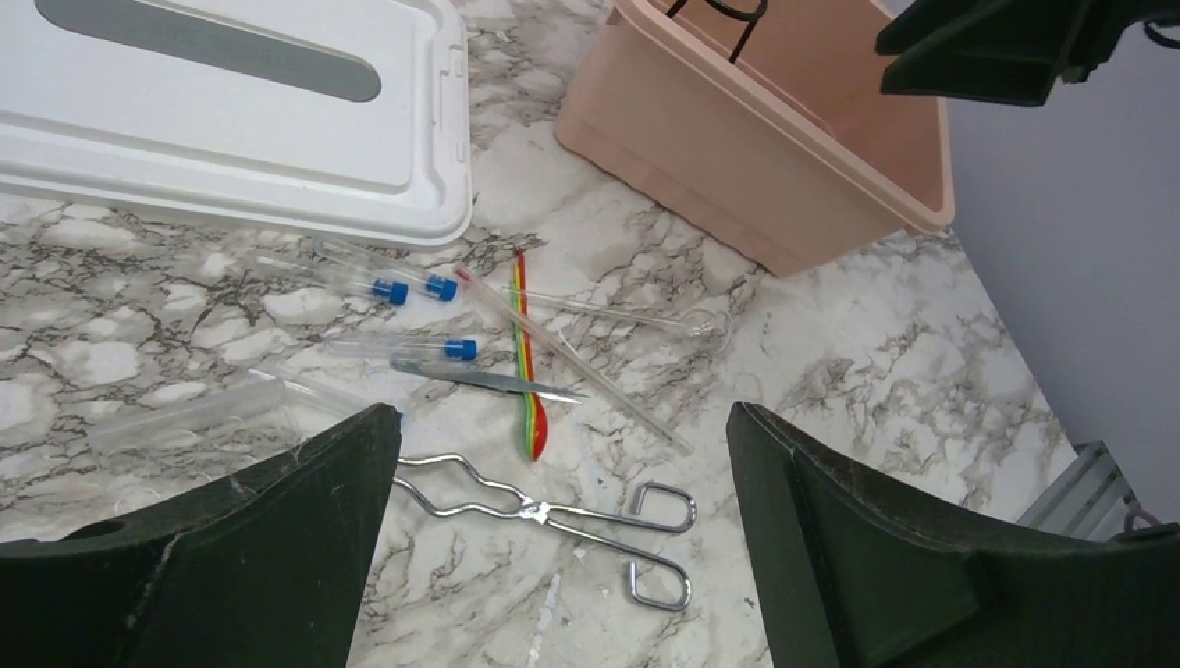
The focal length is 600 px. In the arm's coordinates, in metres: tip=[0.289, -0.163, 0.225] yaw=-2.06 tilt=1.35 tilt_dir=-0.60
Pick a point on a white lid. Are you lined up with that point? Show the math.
White lid: at (141, 128)
Where the gripper would land if lowered straight down: (398, 531)
Gap right in the picture ≈ -0.164 m
Gap up in the picture ≈ 0.189 m
Picture right, in the arm's axes = (cos(yaw), sin(yaw)) = (cos(-2.06), sin(-2.06)) = (-0.470, -0.883)
Picture up, in the arm's axes = (-sin(yaw), cos(yaw)) = (0.883, -0.470)
Move = gap right × picture right + gap up × picture up = -0.164 × (-0.470, -0.883) + 0.189 × (0.883, -0.470) = (0.244, 0.056) m
Target = tip + move = (0.289, -0.163) + (0.244, 0.056) = (0.533, -0.107) m
Length of the move = √(0.244² + 0.056²) = 0.250 m
Lined up (within 0.02 m)? 0.250 ≥ 0.02, so no
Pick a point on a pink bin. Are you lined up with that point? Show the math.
Pink bin: at (796, 160)
Where the gripper would land if lowered straight down: (398, 531)
Gap right in the picture ≈ 0.205 m
Gap up in the picture ≈ 0.237 m
Picture right, in the arm's axes = (cos(yaw), sin(yaw)) = (cos(-2.06), sin(-2.06)) = (-0.470, -0.883)
Picture up, in the arm's axes = (-sin(yaw), cos(yaw)) = (0.883, -0.470)
Move = gap right × picture right + gap up × picture up = 0.205 × (-0.470, -0.883) + 0.237 × (0.883, -0.470) = (0.113, -0.292) m
Target = tip + move = (0.289, -0.163) + (0.113, -0.292) = (0.402, -0.455) m
Length of the move = √(0.113² + (-0.292)²) = 0.313 m
Lined up (within 0.02 m)? 0.313 ≥ 0.02, so no
